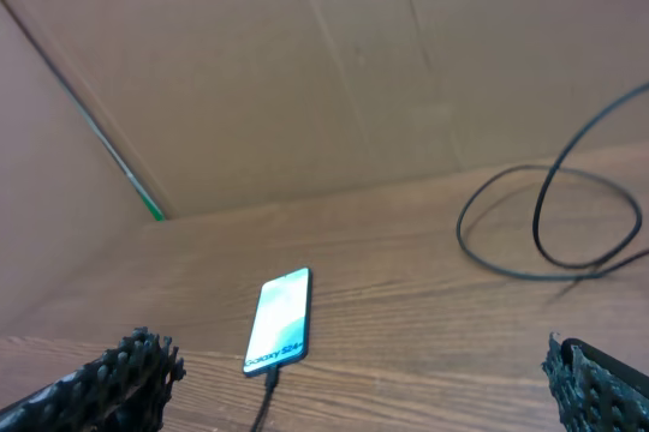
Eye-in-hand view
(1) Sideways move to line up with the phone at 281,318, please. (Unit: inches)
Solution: left: 4.2
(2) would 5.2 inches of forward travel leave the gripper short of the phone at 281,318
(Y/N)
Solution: Y
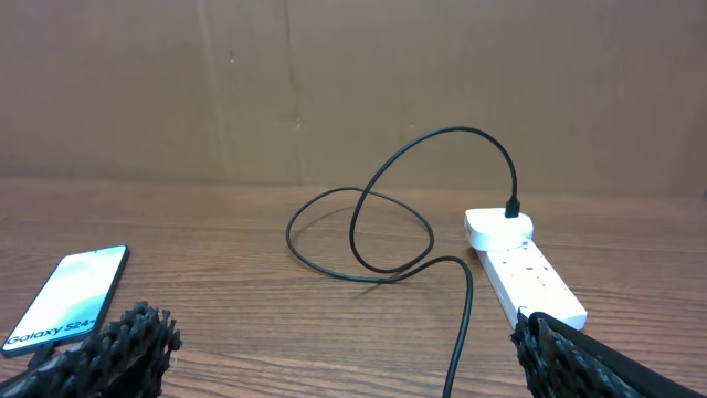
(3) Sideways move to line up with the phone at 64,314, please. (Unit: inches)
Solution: left: 11.3
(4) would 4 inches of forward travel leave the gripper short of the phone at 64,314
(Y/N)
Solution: Y
